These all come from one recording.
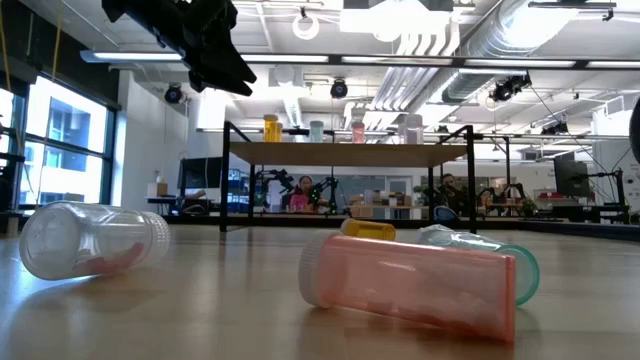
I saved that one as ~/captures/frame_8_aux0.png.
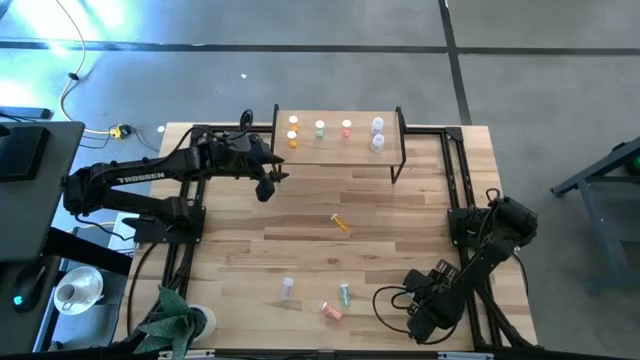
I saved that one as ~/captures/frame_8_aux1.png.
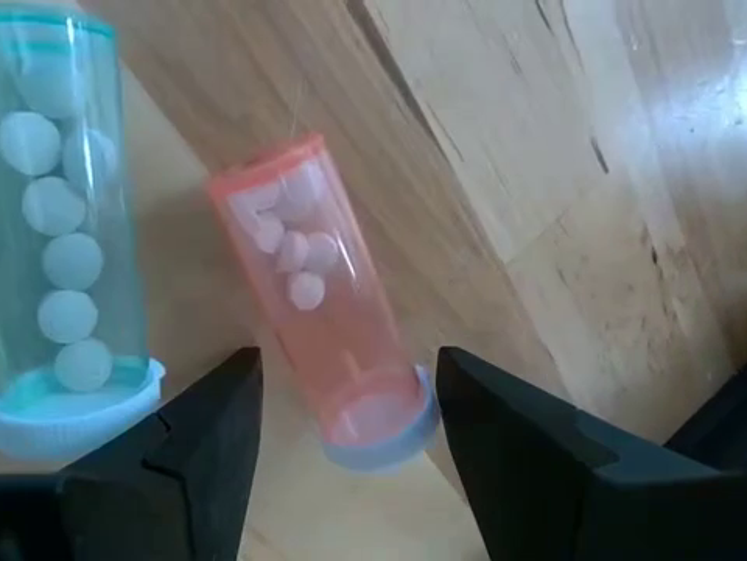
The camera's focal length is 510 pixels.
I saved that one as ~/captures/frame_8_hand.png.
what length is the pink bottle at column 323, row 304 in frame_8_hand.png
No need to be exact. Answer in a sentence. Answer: Measured end to end, the pink bottle at column 323, row 304 in frame_8_hand.png is approximately 0.06 m.
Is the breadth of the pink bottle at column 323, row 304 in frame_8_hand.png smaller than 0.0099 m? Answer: no
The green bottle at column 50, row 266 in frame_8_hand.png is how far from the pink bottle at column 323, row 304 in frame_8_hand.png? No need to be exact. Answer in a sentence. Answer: A string stretched from the pink bottle at column 323, row 304 in frame_8_hand.png to the green bottle at column 50, row 266 in frame_8_hand.png would measure 0.05 m.
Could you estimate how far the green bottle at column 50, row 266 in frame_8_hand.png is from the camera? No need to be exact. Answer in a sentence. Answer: The green bottle at column 50, row 266 in frame_8_hand.png has a depth from the camera of 0.09 m.
